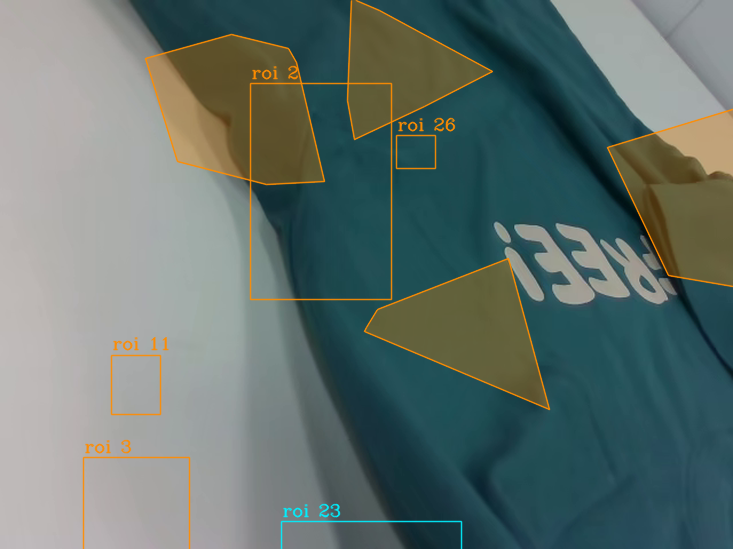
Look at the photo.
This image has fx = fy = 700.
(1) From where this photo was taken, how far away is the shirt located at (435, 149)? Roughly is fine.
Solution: Looks like 15in.
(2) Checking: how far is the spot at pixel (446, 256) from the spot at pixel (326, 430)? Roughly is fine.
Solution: Estimated: 5in.
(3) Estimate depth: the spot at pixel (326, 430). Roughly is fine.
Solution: The spot at pixel (326, 430) sits about 9in away.
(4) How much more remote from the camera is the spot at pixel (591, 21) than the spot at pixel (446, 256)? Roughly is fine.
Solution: About 18in.
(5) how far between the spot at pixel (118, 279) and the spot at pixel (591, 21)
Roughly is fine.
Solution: About 27in, straight-line.
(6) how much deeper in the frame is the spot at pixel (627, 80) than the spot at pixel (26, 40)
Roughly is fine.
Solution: The spot at pixel (627, 80) is farther by 17in.
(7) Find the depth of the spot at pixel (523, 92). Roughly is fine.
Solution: That's 20in.
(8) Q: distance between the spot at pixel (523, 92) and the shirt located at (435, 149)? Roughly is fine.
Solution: Roughly 6in in a straight line.
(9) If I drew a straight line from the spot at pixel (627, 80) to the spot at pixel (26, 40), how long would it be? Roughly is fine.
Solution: Roughly 23in.
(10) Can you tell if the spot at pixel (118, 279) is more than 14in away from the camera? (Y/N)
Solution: N
